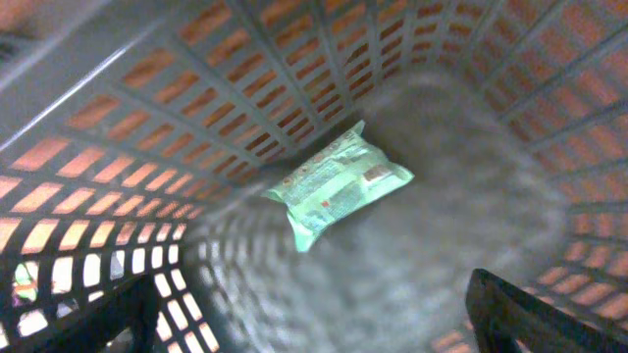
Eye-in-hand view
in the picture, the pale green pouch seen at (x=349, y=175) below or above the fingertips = above
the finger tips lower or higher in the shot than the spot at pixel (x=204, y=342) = higher
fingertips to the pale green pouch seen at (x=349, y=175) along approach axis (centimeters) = 20.1
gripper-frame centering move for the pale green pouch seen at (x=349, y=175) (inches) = right by 1.3 and down by 2.3
